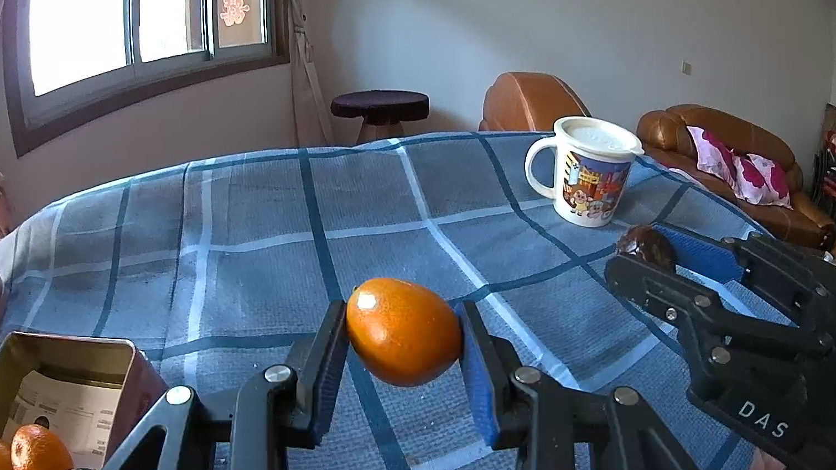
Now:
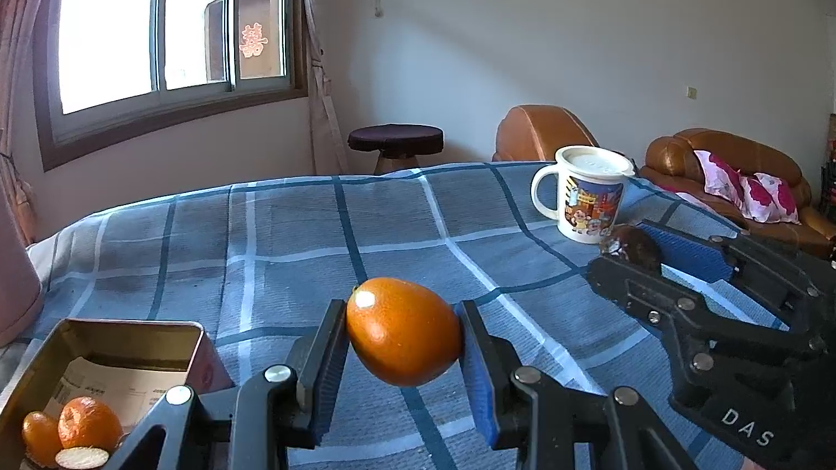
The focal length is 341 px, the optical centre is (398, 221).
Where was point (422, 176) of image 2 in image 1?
[401, 148]
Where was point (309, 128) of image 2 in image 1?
[292, 95]
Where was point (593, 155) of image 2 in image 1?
[596, 128]
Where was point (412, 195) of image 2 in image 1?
[389, 169]
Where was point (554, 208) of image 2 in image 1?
[550, 186]
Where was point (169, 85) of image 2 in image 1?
[145, 57]
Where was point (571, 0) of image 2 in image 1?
out of view
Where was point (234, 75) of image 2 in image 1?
[212, 44]
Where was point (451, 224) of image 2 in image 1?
[434, 203]
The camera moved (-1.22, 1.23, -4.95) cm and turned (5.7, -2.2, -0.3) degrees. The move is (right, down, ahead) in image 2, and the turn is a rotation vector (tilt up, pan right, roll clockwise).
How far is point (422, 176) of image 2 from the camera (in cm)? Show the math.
In image 1: (401, 148)
Lens distortion: small
Corrected for the turn = (401, 148) rotated by (-5.7, 2.2, 0.3) degrees = (414, 183)
Disparity in x = 414 − 422 = -8 px, too small to triangulate
Depth by eye ≈ 41.8 cm
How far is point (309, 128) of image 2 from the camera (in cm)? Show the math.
In image 1: (292, 95)
Lens distortion: too large to triangulate
Depth by eye ≈ 237.5 cm
